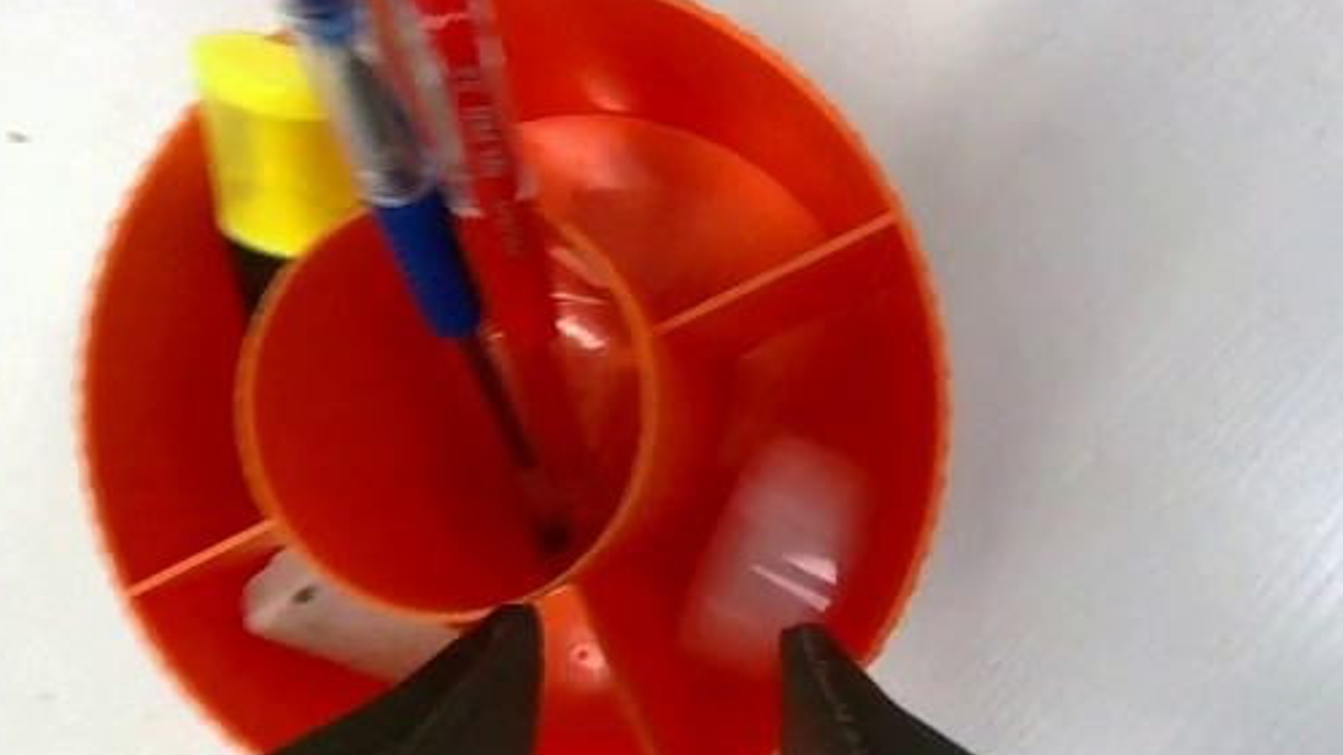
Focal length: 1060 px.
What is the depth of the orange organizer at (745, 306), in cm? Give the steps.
Actual size ~ 14.7 cm
Opposite edges: (135, 617), (908, 227)
Size in the image = sqrt((908 - 135)**2 + (617 - 227)**2) = 866 px
Depth = focal length * actual size / size in the image = 1060 * 14.7 / 866 = 18.0 cm
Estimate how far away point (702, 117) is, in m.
0.216
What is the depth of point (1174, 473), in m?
0.256
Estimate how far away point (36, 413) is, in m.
0.285
